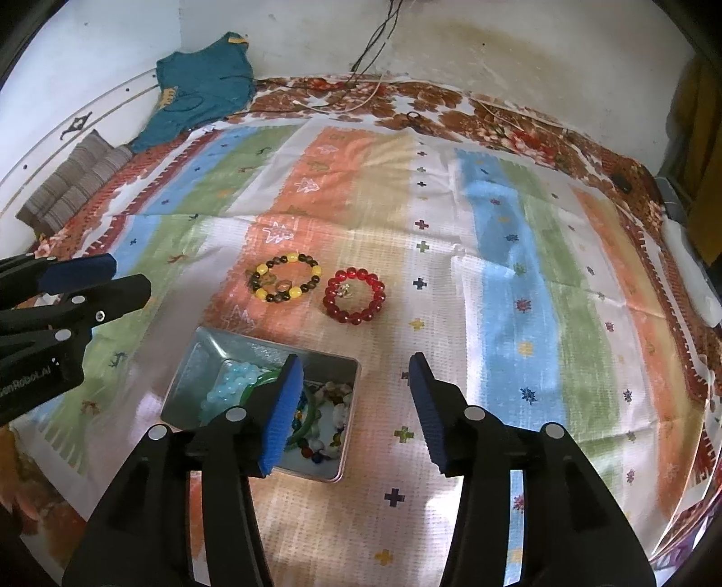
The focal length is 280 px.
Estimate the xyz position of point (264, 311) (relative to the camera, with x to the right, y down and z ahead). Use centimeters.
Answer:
(-10.5, 1.8, 29.0)

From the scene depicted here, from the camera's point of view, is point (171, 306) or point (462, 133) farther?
point (462, 133)

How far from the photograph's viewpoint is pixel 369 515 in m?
0.167

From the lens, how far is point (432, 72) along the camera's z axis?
0.684 metres

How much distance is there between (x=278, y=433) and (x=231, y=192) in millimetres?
441

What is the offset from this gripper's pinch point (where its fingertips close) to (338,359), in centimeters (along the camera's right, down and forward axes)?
(-1.7, 1.0, 6.6)

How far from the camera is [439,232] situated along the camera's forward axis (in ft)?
1.210

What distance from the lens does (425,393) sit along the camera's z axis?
93 millimetres

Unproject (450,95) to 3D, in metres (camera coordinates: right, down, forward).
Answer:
(0.287, -0.636, 0.682)

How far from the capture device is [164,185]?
44.0cm

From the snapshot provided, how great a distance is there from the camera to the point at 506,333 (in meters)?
0.285

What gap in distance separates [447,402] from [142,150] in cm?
95.0

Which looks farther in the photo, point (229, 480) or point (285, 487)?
point (285, 487)

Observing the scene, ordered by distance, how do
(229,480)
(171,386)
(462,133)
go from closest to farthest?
(229,480), (171,386), (462,133)

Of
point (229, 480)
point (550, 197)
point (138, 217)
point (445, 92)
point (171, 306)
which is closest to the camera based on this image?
point (229, 480)

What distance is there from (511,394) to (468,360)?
0.207ft

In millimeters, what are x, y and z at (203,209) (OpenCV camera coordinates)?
(-253, -137, 381)

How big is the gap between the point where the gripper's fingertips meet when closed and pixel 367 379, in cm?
13.0

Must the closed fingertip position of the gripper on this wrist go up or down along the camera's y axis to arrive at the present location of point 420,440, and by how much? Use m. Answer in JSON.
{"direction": "down", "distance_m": 0.085}

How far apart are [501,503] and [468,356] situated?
228 mm

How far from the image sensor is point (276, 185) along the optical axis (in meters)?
0.424

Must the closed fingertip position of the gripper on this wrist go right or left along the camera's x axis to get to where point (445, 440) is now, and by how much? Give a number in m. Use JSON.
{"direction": "right", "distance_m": 0.023}

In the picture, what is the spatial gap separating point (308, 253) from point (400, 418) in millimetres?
224

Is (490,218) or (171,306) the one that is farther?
(490,218)

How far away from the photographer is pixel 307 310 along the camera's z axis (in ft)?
0.964

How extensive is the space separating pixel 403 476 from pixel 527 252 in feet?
1.096

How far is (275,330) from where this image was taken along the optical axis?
277mm
